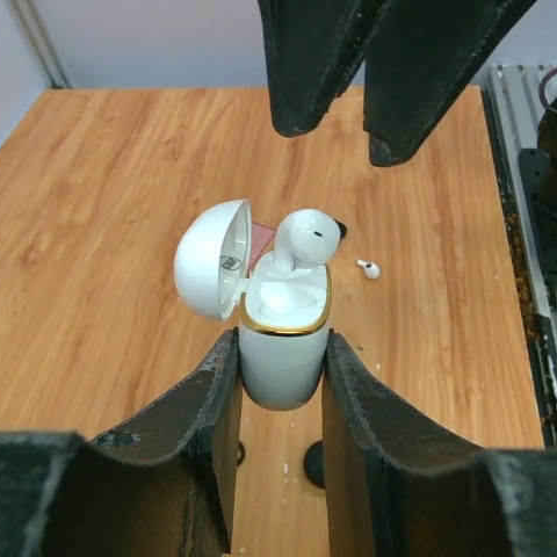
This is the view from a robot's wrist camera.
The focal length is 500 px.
i need the depth for the white earbud at pixel <309, 232>
Give it in mm. Just the number.
115

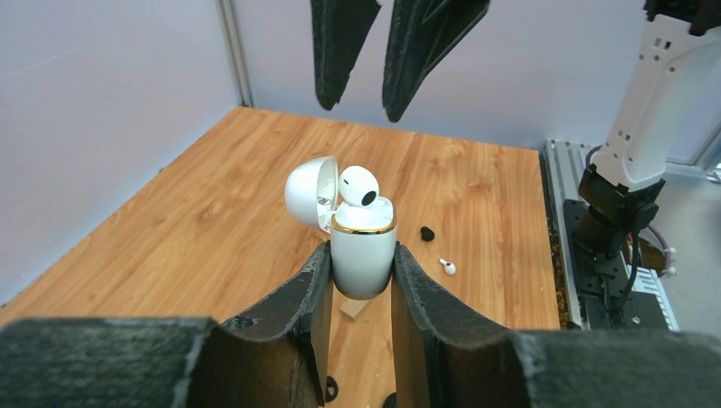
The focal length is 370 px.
i need the depth for the white earbud at pixel <359, 189>
Give it in mm. Just the number.
124

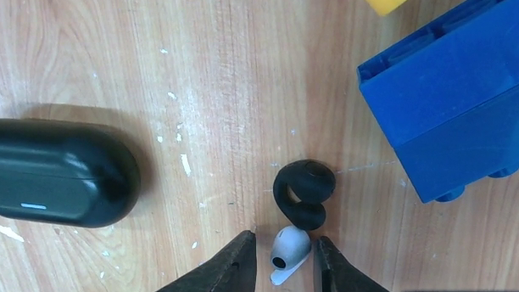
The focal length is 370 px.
i need the depth for the white earbud at pixel <292, 243>
Give it in mm. Just the number.
140

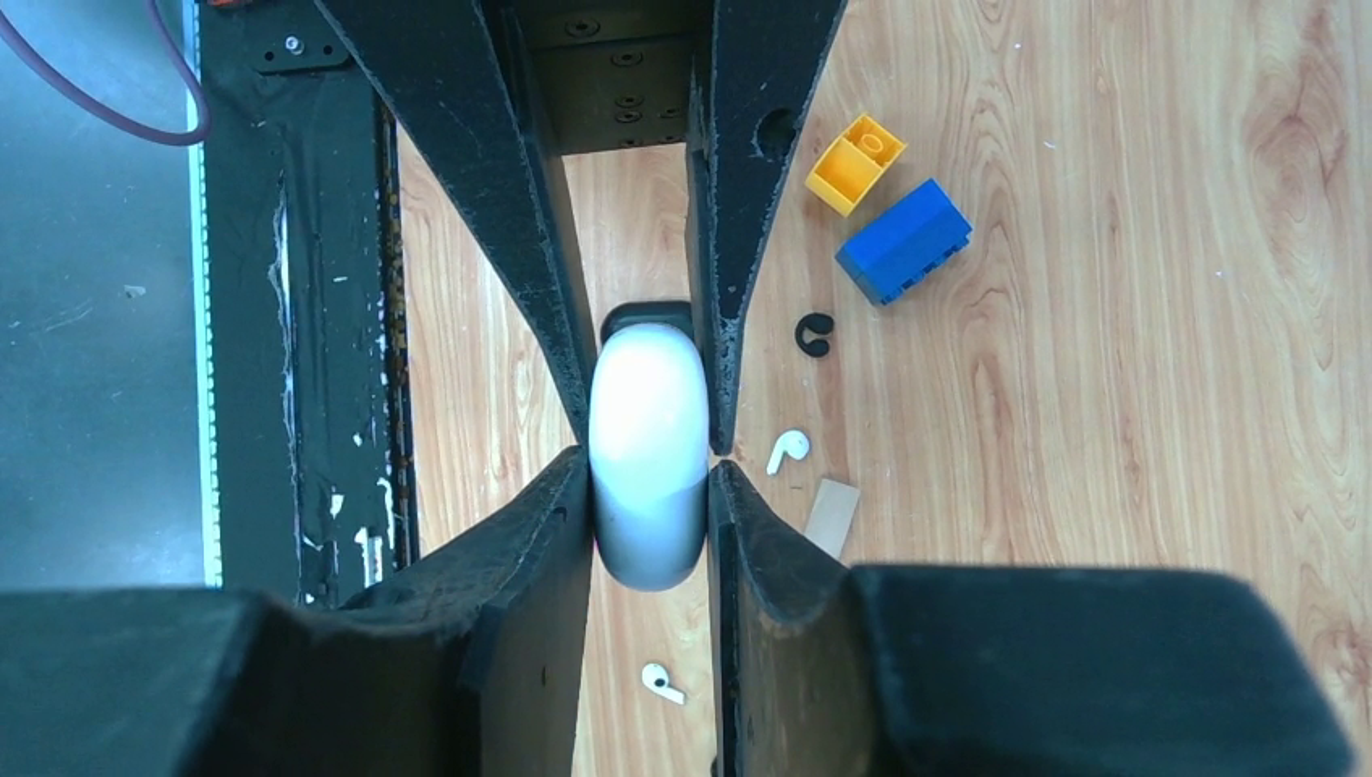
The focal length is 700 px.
i need the depth for the black earbud at pixel <816, 322>
Give it in mm. Just the number.
420

